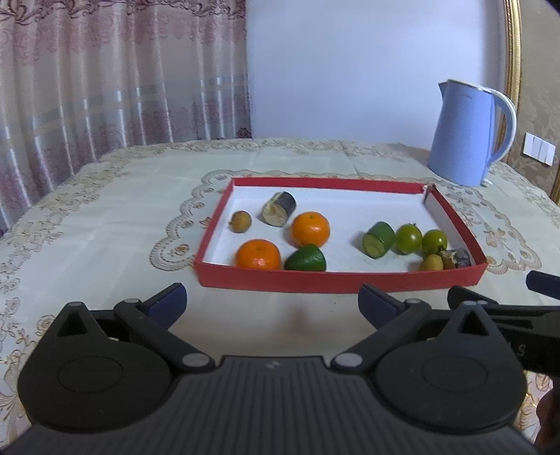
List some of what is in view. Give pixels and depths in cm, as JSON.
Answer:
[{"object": "red tray", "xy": [336, 282], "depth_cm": 22.3}]

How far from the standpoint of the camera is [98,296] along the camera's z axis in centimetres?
22.4

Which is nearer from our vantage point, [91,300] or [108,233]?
[91,300]

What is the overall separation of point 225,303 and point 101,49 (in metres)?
0.90

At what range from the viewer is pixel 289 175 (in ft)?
1.53

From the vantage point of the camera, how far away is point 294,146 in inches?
24.21

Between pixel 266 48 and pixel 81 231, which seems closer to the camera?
pixel 81 231

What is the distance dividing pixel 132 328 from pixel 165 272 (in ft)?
0.67

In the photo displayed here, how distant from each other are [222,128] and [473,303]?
4.349 ft

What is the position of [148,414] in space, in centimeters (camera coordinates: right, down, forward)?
(-2.6, 4.0, 3.8)

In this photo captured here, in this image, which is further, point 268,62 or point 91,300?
point 268,62

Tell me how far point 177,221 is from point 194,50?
96.1cm

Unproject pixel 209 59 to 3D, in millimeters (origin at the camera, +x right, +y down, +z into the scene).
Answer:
(-299, -757, 1025)

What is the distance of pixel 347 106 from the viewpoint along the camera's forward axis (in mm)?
1070

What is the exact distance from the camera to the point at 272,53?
3.544 feet

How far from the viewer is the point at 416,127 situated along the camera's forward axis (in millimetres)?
975

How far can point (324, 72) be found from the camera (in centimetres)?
103.1

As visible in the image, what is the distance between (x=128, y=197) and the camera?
40.7cm
